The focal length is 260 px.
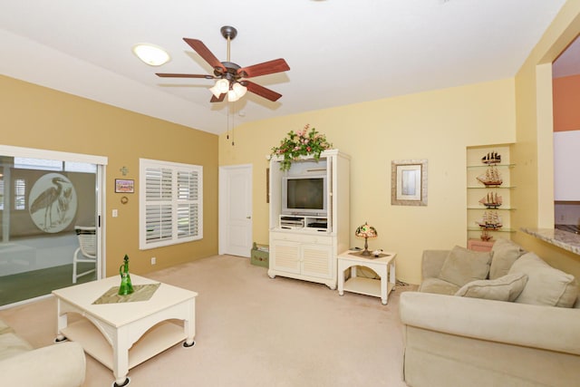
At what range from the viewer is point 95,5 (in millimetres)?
2197

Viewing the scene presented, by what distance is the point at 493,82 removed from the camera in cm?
346

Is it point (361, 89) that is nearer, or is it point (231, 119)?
point (361, 89)

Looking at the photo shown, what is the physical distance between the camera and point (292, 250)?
409 cm

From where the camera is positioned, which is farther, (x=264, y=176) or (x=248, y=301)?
(x=264, y=176)

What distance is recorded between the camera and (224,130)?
18.9 ft

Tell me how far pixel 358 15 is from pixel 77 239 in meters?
4.58

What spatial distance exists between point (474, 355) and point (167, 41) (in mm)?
3658

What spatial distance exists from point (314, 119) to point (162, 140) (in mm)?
2805

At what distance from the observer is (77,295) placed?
7.70 feet

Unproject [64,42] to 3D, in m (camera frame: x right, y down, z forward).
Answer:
(-2.36, -1.58, 2.74)

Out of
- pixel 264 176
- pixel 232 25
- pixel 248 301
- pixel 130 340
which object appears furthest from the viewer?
pixel 264 176

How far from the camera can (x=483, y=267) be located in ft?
8.61

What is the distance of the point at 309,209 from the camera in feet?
13.7

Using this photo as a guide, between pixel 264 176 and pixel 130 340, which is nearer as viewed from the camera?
pixel 130 340

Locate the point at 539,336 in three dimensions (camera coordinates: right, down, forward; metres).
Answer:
(1.38, 0.79, 1.45)

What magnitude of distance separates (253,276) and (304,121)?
288 cm

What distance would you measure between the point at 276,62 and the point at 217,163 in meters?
4.23

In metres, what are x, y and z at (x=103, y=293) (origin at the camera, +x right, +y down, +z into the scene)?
(-1.72, 0.92, 2.42)

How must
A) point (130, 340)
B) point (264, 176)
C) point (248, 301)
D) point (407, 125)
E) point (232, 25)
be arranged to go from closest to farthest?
point (130, 340)
point (232, 25)
point (248, 301)
point (407, 125)
point (264, 176)

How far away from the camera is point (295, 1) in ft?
6.97

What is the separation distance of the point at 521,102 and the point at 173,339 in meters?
4.58

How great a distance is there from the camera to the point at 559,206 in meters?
3.47
